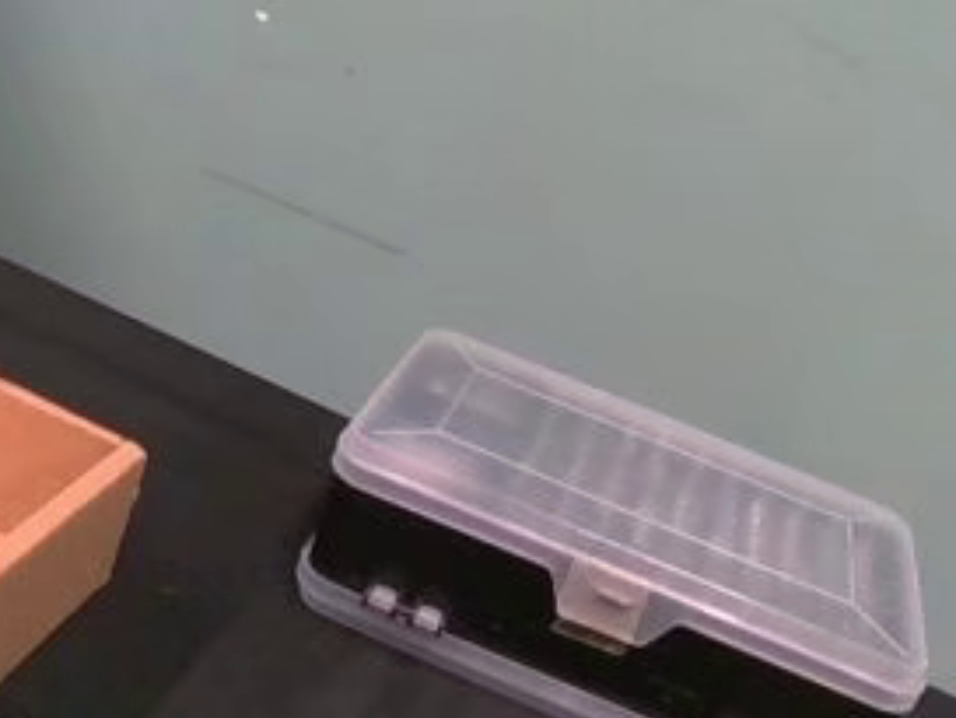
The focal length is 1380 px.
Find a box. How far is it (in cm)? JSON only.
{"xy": [530, 530], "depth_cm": 33.7}
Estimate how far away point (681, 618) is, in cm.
33.4
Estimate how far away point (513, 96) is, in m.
0.672
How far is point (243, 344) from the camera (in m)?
0.774
